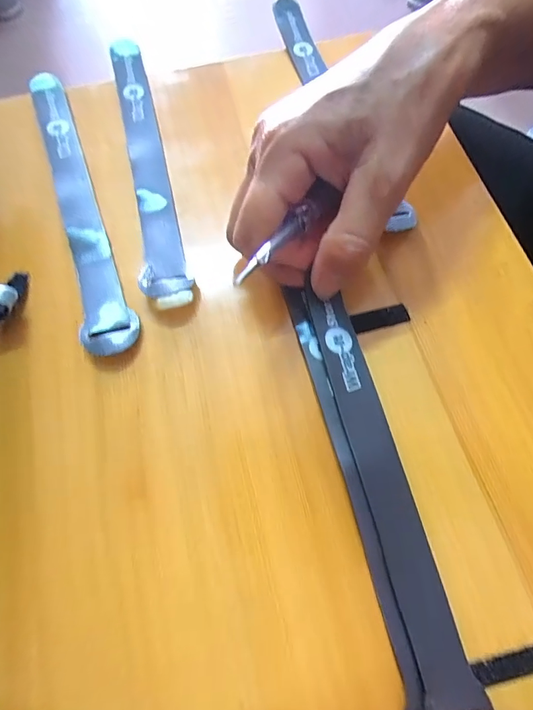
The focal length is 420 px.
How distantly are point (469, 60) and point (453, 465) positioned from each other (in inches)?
6.34

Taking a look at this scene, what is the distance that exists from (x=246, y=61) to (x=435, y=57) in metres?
0.16

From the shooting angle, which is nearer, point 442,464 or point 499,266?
point 442,464

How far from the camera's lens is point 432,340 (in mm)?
202

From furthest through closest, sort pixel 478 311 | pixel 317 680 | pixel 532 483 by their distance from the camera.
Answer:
pixel 478 311 > pixel 532 483 > pixel 317 680

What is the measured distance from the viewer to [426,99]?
15.8 cm

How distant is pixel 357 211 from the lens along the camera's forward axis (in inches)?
6.64

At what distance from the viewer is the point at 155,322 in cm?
20.6

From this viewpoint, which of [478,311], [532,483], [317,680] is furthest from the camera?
[478,311]

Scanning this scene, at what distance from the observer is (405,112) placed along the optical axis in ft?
0.52

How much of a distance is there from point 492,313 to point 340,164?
0.11 m

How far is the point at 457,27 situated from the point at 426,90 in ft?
0.09

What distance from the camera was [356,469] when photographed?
0.18 metres

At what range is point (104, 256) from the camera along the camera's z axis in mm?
220

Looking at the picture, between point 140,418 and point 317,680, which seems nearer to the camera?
point 317,680

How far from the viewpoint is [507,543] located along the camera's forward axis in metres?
0.17

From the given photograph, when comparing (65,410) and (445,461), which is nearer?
(445,461)

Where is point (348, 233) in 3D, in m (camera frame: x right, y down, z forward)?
(0.034, -0.050, 0.172)

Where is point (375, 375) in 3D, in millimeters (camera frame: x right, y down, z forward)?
(50, 10, 192)

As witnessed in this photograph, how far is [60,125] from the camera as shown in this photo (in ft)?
0.83

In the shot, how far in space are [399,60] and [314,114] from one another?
37mm

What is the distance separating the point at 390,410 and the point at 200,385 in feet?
0.28

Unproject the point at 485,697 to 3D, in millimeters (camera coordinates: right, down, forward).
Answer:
(78, 121, 148)
